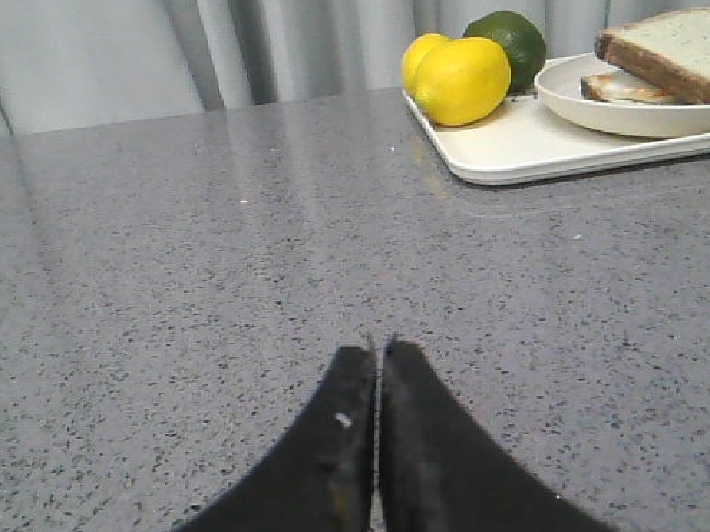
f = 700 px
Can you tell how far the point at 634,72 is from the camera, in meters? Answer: 0.45 meters
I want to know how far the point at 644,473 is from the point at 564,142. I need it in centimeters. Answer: 31 centimeters
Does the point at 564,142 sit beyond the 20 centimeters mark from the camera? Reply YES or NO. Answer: YES
